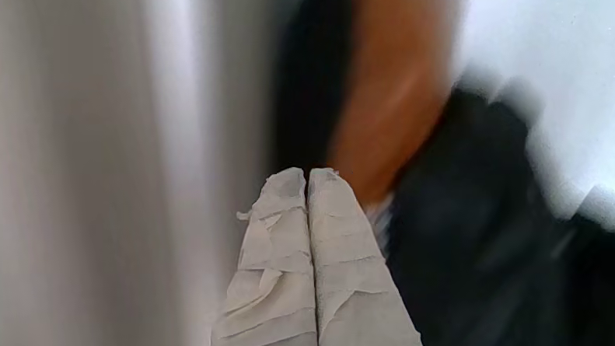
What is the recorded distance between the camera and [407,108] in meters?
0.331

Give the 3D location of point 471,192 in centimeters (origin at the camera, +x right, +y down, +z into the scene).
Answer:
(11.1, 1.4, 36.1)

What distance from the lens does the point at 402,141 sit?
1.140 ft

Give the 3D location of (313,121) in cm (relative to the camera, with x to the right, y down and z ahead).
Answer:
(0.3, -3.4, 34.6)

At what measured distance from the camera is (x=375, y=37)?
0.312 meters

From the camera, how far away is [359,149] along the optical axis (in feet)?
1.109

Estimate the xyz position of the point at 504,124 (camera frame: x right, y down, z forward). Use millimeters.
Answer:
(141, -34, 387)

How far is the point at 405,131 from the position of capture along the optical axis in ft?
1.121

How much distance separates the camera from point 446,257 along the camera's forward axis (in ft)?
1.214

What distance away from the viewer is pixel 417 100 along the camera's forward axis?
33.2cm

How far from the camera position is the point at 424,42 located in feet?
1.036

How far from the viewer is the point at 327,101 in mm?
335
